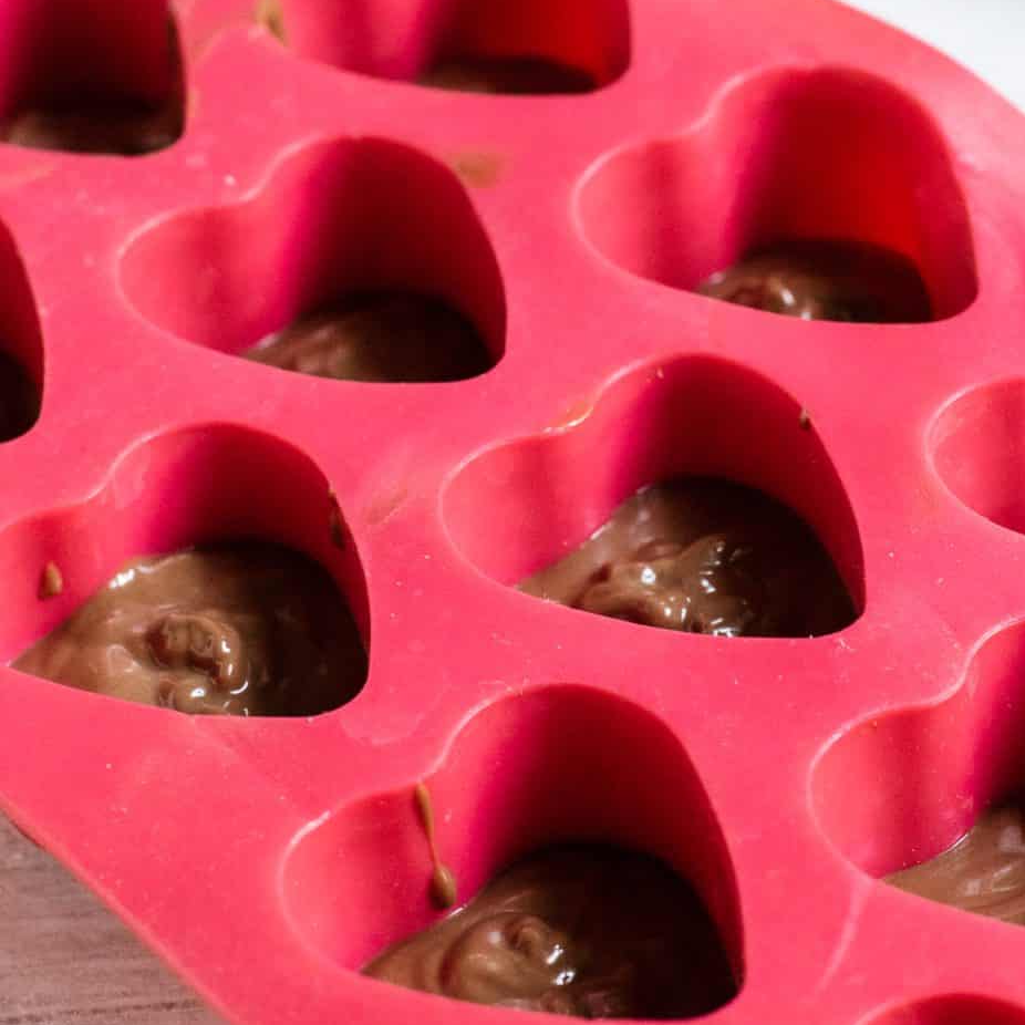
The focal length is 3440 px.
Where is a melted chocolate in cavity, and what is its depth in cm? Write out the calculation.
Location: (572, 942)
Endpoints: (365, 966), (720, 942)
Span in the image = sqrt((720 - 365)**2 + (966 - 942)**2) = 356 px
Physical span ~ 2.3 cm
Depth = focal length * physical span / span in the image = 3440 * 2.3 / 356 = 22.2 cm
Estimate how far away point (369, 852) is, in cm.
22.3
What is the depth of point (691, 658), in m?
0.23
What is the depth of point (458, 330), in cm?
26.9
